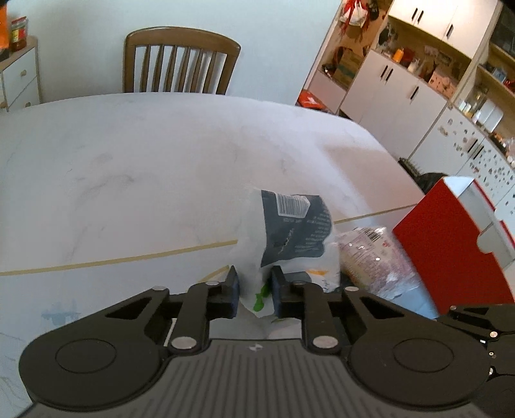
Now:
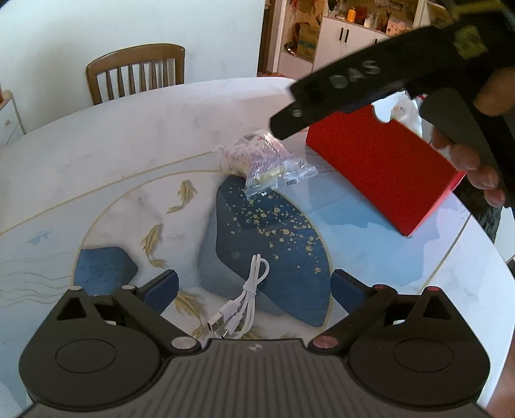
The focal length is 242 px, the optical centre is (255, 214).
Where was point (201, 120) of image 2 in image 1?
[288, 168]
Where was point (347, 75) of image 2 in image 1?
moved
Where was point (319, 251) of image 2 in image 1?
hidden
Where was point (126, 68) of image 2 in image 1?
[170, 48]
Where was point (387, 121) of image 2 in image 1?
[484, 249]
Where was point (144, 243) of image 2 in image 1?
hidden
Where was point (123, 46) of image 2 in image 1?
[174, 23]
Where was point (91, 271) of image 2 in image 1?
hidden
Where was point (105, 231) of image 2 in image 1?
hidden
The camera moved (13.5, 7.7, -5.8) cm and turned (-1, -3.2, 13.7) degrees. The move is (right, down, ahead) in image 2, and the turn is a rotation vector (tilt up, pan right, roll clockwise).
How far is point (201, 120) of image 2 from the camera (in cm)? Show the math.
In image 1: (288, 168)
Lens distortion: too large to triangulate
Depth ≈ 37.2 cm
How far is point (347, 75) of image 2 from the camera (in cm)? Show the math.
In image 1: it moved, so can't triangulate
Depth ≈ 7.9 cm
